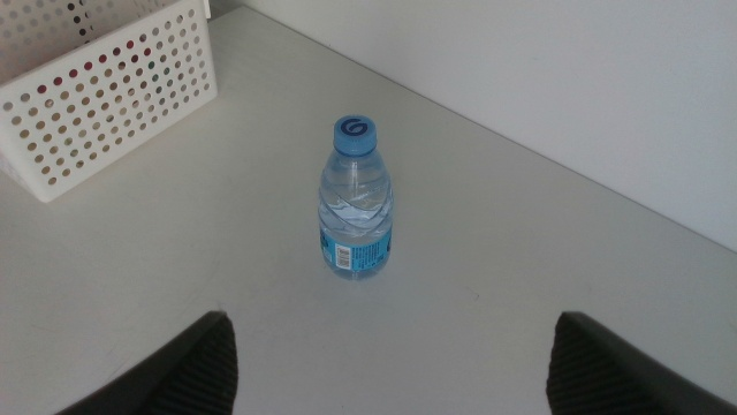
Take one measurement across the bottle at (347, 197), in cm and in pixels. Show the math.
Real size ≈ 5.9 cm
Edge pixels: (319, 197), (392, 197)
Size in pixels = 392 - 319 = 73 px
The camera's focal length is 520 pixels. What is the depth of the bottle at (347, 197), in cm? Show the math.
Distance from the camera = focal length * real size / size in pixels = 520 * 5.9 / 73 = 42.0 cm
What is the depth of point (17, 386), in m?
0.407
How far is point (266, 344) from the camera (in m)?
0.439
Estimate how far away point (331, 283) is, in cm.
48.1
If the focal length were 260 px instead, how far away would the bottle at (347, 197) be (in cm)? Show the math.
Distance from the camera = focal length * real size / size in pixels = 260 * 5.9 / 73 = 21.0 cm
